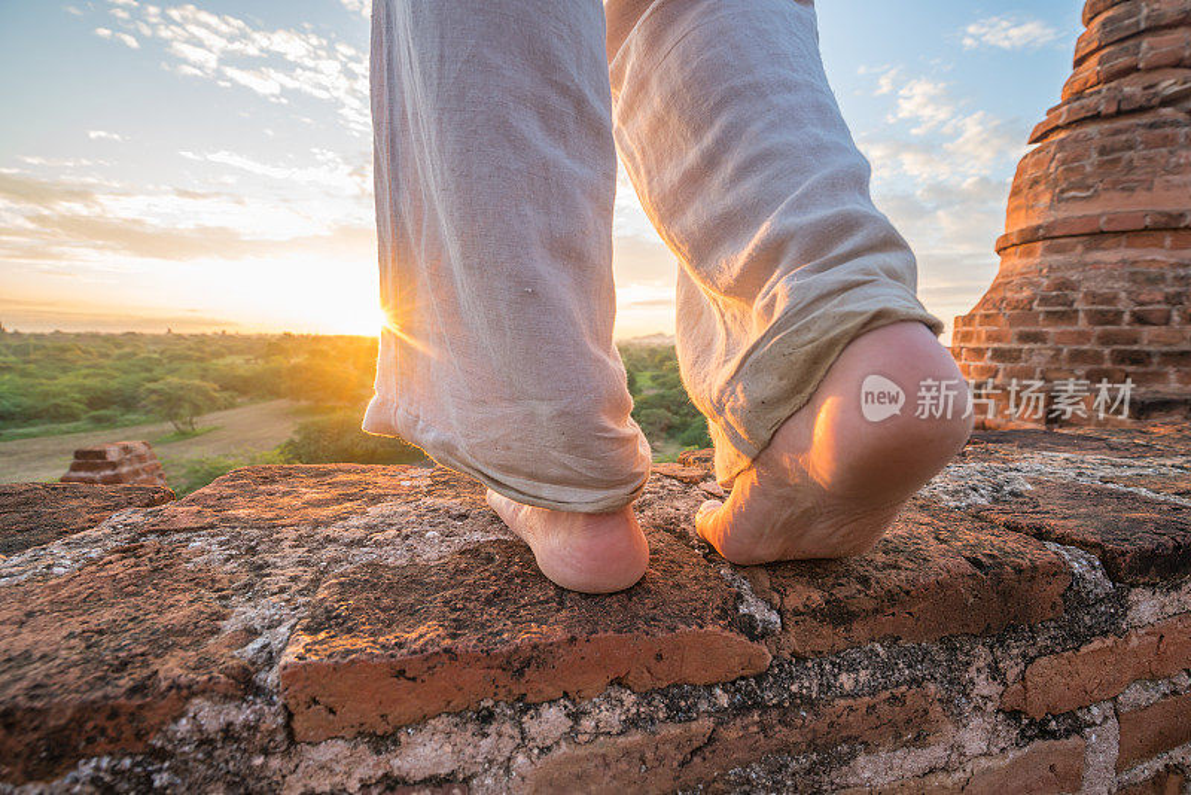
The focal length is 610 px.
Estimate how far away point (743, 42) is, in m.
0.45
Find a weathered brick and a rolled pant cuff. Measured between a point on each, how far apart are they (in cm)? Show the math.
Weathered brick: at (503, 636), depth ~ 39.5 cm
Rolled pant cuff: at (492, 477), depth ~ 45.4 cm
Offset in the image plane ~ 9.6 cm
Depth offset = 45.4 - 39.5 = 5.9 cm
Total distance = sqrt(offset in the image plane**2 + depth offset**2) = sqrt(9.6**2 + 5.9**2) = 11.3 cm
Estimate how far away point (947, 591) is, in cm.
46.8
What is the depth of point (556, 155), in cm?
41.0
